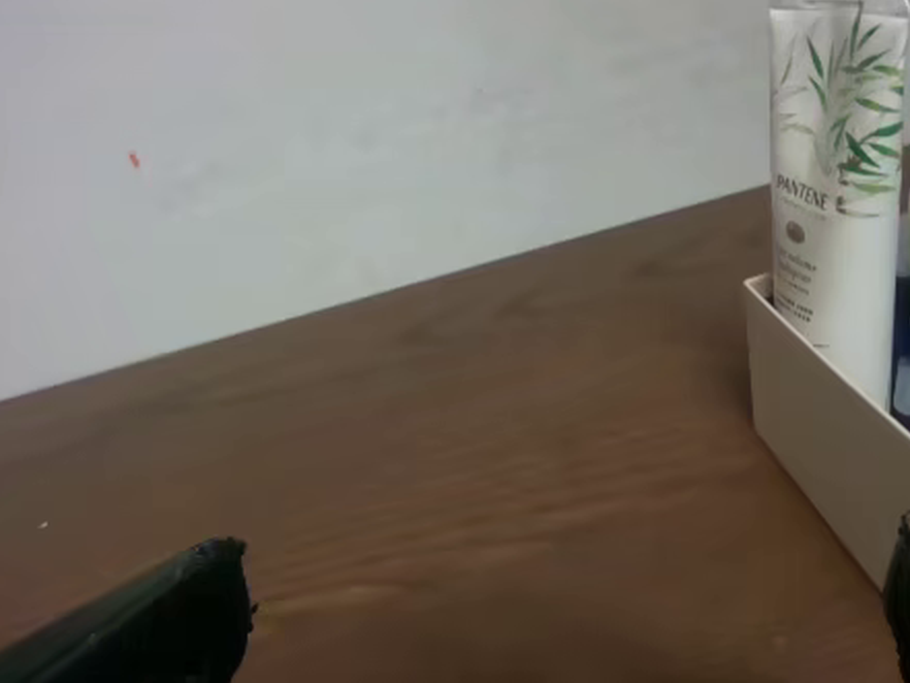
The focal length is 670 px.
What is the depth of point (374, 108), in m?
0.54
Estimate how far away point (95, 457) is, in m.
0.47
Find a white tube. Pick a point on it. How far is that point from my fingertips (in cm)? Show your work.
Where the fingertips would meet: at (547, 566), depth ≈ 9.5 cm
White tube: at (840, 27), depth ≈ 22.3 cm
Ahead = object depth − fingertip depth = 22.3 − 9.5 = 12.8 cm
Right of the fingertips ≈ 9.7 cm
Down from the fingertips ≈ -13.5 cm
Distance = √(ahead² + right² + down²) = √(12.8² + 9.7² + (-13.5)²) = 21.0 cm
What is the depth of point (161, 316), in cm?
57.9
